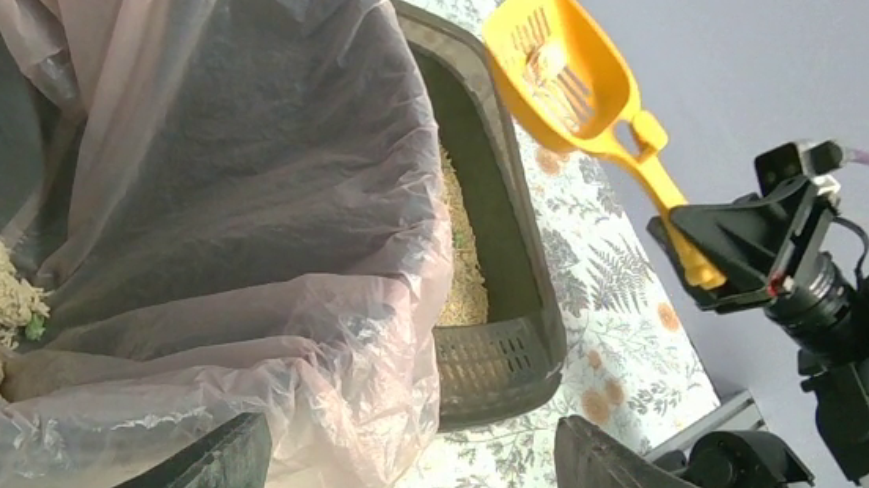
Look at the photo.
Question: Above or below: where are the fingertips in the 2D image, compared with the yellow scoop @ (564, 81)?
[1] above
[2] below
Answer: [2] below

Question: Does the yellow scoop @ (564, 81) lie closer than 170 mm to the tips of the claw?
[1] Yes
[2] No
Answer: [2] No

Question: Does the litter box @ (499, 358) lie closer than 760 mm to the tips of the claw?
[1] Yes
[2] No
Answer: [1] Yes

